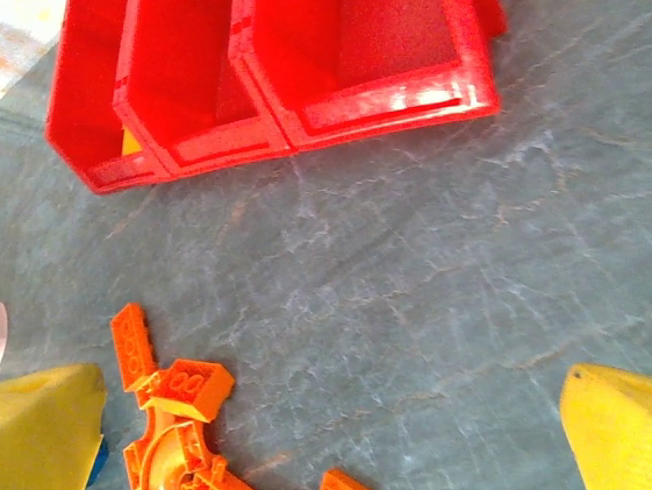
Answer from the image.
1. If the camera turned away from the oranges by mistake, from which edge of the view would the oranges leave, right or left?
left
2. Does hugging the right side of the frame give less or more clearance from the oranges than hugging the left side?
more
